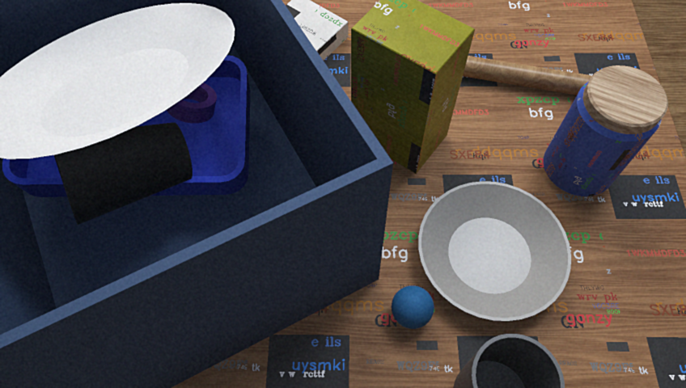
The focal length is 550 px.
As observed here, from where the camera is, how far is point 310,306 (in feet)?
1.675

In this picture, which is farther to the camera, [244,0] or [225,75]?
[225,75]

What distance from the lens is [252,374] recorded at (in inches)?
19.91

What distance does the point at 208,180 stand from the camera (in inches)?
20.56

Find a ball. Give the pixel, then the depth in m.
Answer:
[412,307], 0.494 m

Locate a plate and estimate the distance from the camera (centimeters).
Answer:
[109, 78], 49.5 centimeters

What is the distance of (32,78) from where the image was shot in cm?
50.6

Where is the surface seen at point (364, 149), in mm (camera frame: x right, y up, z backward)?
(15, 30, -375)

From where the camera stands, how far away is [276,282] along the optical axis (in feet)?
1.383

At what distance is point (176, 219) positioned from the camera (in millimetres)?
581

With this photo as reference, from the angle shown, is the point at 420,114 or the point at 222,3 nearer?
the point at 420,114

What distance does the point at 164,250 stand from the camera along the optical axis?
56.4 centimetres

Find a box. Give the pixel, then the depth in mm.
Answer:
(408, 76), 487 mm

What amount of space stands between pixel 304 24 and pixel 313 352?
396 mm

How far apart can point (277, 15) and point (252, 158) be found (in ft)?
0.706

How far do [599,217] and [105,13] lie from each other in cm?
58.4

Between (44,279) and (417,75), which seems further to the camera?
(44,279)

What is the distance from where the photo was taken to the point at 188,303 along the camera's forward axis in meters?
0.375

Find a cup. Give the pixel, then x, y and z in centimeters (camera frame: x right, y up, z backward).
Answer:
(124, 169), at (-18.3, 2.1, -45.7)

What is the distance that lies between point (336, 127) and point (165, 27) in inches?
9.01

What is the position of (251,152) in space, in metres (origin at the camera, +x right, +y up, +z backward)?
(-0.103, 0.047, -0.620)
